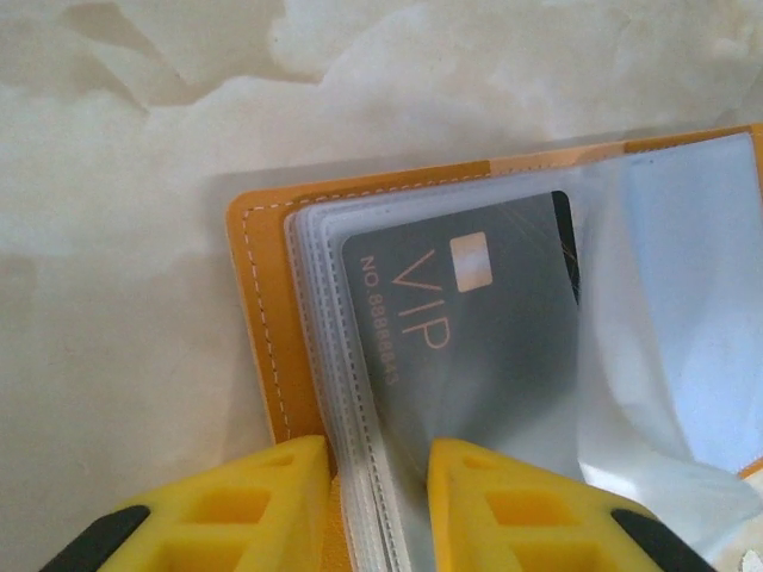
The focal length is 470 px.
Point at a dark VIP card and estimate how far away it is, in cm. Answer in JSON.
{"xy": [461, 297], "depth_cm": 9.5}
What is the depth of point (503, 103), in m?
0.12
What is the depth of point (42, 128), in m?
0.08
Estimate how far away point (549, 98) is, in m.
0.12
